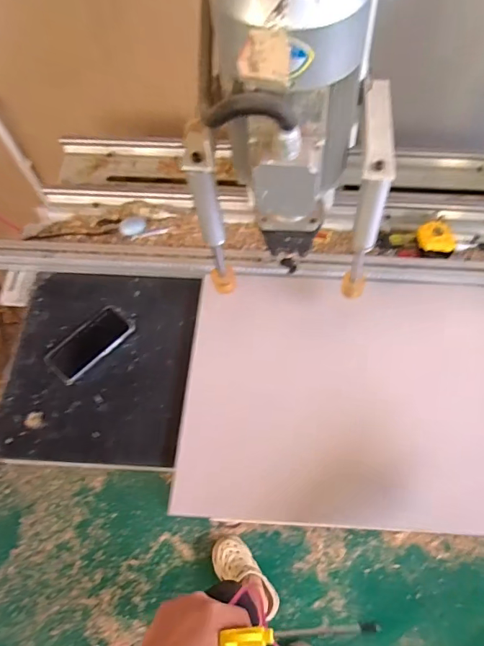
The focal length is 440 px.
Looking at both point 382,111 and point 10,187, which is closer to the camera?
point 382,111

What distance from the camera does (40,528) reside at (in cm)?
141.8

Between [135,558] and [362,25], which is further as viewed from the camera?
[135,558]

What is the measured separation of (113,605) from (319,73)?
1.451 metres

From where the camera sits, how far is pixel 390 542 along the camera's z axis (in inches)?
51.68

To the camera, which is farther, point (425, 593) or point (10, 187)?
point (10, 187)

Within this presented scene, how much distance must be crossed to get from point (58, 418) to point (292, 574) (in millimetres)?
946

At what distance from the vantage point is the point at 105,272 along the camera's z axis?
0.896 meters

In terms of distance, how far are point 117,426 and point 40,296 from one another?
31.3 centimetres

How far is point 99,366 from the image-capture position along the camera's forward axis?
0.812 m

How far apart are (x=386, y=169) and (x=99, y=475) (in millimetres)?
1374

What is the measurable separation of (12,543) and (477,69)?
6.119ft

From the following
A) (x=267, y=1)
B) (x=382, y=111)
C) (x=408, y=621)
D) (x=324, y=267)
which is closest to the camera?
(x=267, y=1)

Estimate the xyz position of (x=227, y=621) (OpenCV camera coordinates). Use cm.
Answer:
(-1.5, 29.8, 39.7)

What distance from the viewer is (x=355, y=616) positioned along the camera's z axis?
46.42 inches

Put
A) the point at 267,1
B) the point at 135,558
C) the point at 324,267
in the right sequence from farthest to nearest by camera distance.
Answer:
the point at 135,558
the point at 324,267
the point at 267,1

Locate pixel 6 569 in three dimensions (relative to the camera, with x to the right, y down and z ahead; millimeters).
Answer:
(-747, 791, 1357)

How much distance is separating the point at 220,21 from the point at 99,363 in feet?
1.781

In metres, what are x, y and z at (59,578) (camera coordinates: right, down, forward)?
(-0.572, 0.809, 1.320)

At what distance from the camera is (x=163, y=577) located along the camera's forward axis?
132.3 cm

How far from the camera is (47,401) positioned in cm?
79.0

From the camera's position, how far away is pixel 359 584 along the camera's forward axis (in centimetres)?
124.5

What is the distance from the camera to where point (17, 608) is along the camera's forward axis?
1.299 metres
